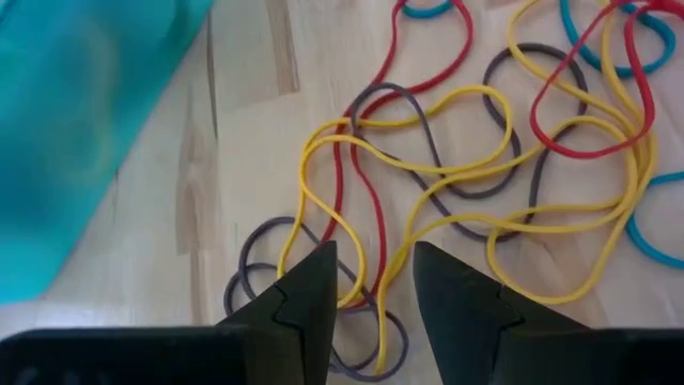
**Question:** To get my fingers lined up with the mint-green bin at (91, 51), which way and how far do I move sideways in mm?
**Answer:** It's 114 mm left.

**Question:** In the approach direction, what's the distance between the fingertips and the mint-green bin in mm?
**Answer:** Looks like 54 mm.

**Question:** Do the fingers need to come up or go down in the wrist cam's view to aim at the mint-green bin?
**Answer:** Head up to aim at the mint-green bin.

